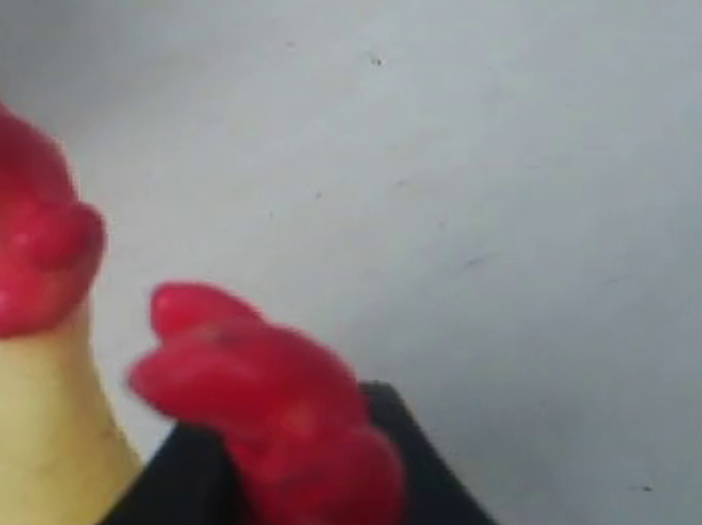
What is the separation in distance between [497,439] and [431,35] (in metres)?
0.190

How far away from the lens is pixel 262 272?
0.347 m

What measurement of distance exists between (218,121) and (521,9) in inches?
6.67

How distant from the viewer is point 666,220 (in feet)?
1.348

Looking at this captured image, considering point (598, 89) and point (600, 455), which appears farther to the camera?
point (598, 89)

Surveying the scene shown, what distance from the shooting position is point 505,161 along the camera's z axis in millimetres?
408

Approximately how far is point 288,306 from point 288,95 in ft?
0.327

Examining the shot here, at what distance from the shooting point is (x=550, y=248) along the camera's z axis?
388 mm

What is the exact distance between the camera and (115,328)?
32.0 cm

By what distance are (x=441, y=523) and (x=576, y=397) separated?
0.906 ft

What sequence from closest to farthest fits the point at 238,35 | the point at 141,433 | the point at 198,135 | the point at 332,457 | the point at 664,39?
the point at 332,457 → the point at 141,433 → the point at 198,135 → the point at 238,35 → the point at 664,39

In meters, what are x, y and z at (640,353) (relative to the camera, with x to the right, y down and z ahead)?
(0.104, 0.032, 0.370)

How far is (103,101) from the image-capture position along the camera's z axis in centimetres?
37.1

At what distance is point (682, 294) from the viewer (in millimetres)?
391

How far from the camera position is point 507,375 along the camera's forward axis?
35.0 cm

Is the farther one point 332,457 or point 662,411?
point 662,411

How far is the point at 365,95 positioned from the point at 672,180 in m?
0.134

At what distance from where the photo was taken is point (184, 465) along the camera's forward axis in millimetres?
94

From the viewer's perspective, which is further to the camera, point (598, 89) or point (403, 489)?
point (598, 89)

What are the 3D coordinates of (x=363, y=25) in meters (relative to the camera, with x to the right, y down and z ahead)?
(0.005, -0.105, 0.432)

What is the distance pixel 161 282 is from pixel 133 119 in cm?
7.5

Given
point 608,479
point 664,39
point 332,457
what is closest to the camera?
point 332,457

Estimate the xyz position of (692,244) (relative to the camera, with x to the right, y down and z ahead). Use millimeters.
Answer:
(136, -8, 407)
